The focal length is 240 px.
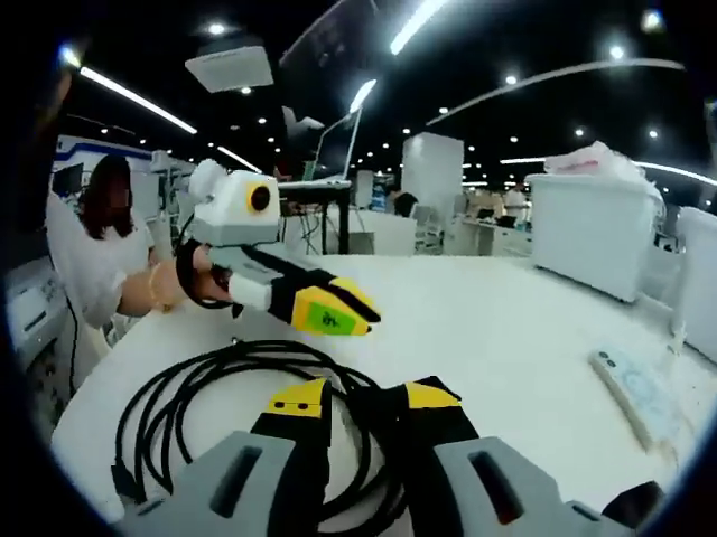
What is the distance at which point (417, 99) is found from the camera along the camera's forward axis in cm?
330.7

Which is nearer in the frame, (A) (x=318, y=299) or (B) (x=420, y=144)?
(A) (x=318, y=299)

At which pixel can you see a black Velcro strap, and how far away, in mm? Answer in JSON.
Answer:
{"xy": [387, 403], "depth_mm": 130}

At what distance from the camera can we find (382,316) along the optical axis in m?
0.276

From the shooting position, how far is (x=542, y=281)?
0.471m

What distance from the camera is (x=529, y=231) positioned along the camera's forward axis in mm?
2518

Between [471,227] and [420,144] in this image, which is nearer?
[471,227]

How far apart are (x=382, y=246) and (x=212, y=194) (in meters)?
2.003

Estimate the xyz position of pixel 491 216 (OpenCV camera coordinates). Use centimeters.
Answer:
(190.1, -84.6, 336.9)

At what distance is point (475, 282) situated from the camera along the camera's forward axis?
1.416 feet

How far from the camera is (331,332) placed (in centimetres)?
14.5

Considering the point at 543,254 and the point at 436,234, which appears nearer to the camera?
the point at 543,254

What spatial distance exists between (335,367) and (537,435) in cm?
15.9

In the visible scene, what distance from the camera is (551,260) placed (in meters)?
0.537

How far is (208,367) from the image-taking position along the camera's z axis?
0.153m

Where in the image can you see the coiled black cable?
[193,392]

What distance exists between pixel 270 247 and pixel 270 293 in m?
0.078

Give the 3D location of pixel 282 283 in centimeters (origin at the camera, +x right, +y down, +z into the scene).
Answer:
(-6.1, 1.0, 15.4)

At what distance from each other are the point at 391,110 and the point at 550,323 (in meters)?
4.761
